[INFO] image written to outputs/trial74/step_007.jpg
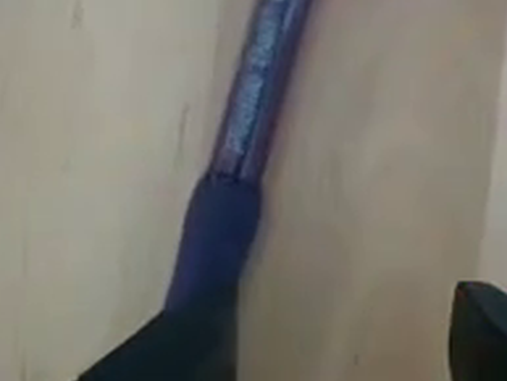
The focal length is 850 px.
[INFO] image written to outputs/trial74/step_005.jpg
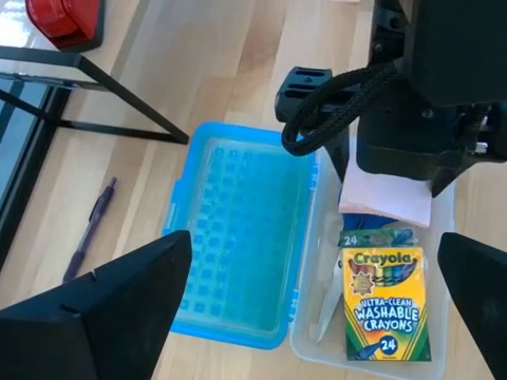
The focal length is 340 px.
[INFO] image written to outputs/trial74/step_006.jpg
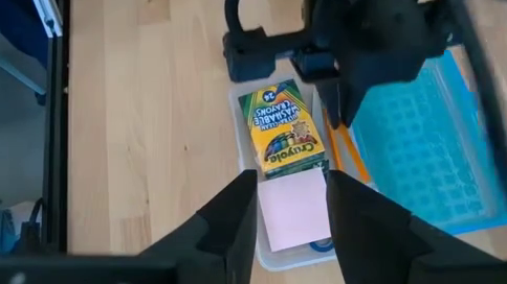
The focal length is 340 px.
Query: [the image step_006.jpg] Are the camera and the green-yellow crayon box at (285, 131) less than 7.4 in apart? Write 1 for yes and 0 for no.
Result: 0
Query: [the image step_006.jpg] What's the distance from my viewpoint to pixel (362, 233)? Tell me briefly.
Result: Depth: 3.1 in.
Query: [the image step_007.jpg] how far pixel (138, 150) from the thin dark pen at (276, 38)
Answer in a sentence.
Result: That's roughly 1.1 in.
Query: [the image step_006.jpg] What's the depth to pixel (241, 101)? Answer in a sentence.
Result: The camera is 15.7 in from pixel (241, 101).
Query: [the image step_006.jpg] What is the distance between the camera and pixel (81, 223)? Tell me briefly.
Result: 15.6 in, roughly.
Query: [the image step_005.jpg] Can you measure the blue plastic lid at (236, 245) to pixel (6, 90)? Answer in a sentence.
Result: They're about 13.1 in apart.
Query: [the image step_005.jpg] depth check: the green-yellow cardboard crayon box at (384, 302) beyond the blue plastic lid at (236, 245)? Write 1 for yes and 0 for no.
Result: 0
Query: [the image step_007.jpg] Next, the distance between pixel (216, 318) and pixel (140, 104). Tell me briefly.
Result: About 2.2 in, straight-line.
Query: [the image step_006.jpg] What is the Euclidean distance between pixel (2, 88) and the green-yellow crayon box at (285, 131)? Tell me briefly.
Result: approx 53.4 in
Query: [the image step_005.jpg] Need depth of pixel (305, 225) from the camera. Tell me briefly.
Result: Looks like 14.1 in.
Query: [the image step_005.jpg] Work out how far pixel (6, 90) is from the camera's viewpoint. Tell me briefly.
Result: Depth: 17.0 in.
